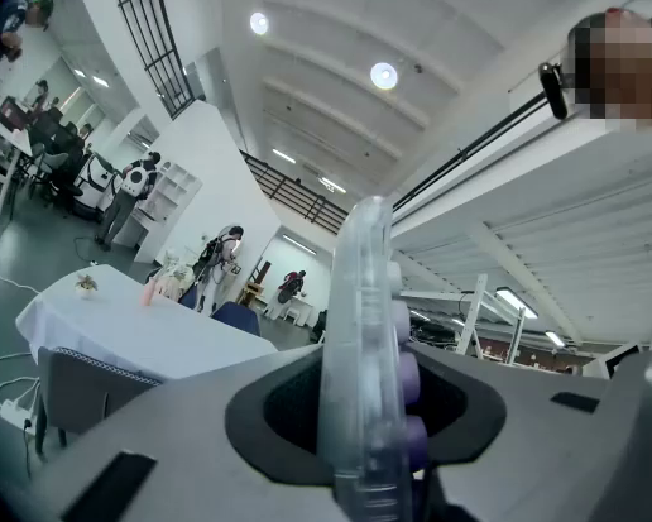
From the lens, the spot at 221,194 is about three hundred fifty-six centimetres away.
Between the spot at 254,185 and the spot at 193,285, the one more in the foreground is the spot at 193,285.
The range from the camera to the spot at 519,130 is eighty-three centimetres.
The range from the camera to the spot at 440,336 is one hundred thirty-seven centimetres.
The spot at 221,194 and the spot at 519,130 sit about four hundred fifty centimetres from each other.
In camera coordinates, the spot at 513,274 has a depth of one hundred seventy-two centimetres.
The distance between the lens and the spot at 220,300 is three hundred twenty-seven centimetres.
